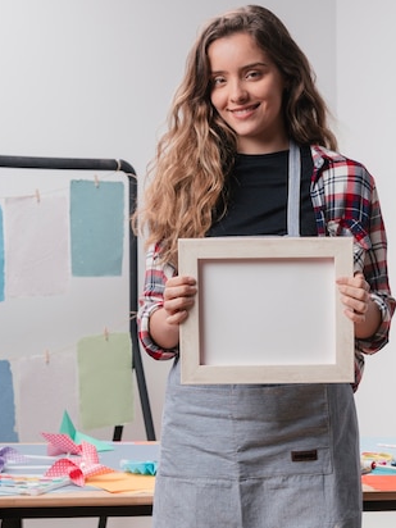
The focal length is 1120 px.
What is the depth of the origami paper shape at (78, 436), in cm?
283.8
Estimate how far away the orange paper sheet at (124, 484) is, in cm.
255.9
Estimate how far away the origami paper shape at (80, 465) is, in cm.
262.7
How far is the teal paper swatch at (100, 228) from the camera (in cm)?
400.0
